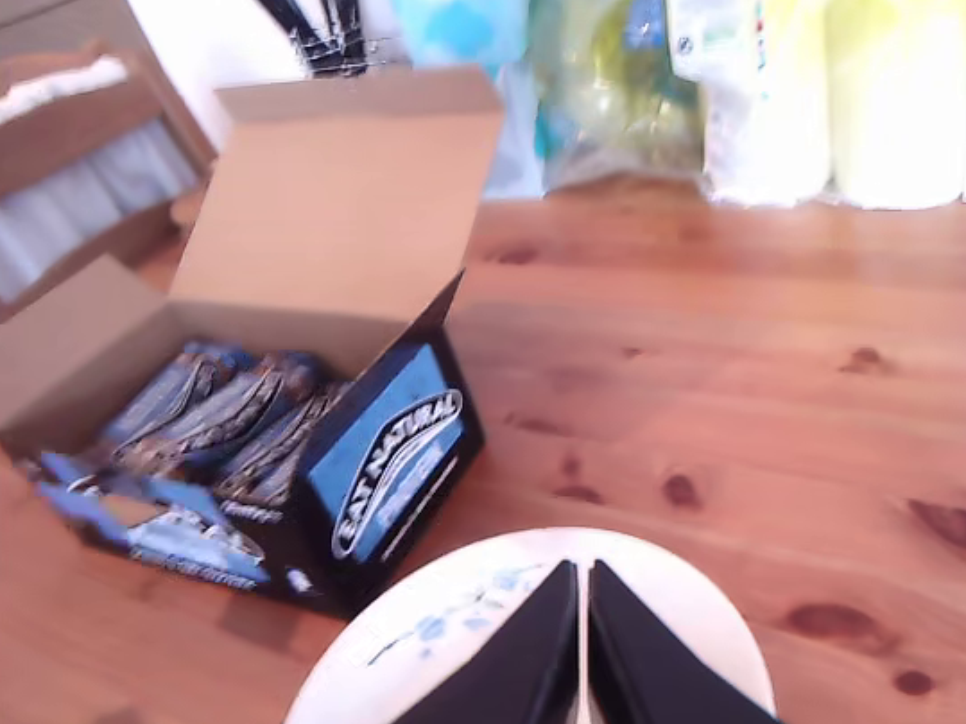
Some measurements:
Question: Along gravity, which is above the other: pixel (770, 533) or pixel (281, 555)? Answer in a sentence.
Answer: It's pixel (281, 555).

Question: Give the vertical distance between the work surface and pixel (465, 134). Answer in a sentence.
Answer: It's 15.5 cm up.

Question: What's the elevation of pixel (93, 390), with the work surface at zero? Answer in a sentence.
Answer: It's 7.5 cm up.

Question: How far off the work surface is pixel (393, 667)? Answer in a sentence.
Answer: Its height is 1.9 cm.

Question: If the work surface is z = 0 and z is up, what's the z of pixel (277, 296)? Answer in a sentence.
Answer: Its height is 9.7 cm.

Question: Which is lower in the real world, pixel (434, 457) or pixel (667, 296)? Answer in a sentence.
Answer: It's pixel (667, 296).

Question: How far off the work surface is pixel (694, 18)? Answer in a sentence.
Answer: Its height is 15.4 cm.

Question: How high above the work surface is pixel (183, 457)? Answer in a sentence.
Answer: Its height is 6.0 cm.

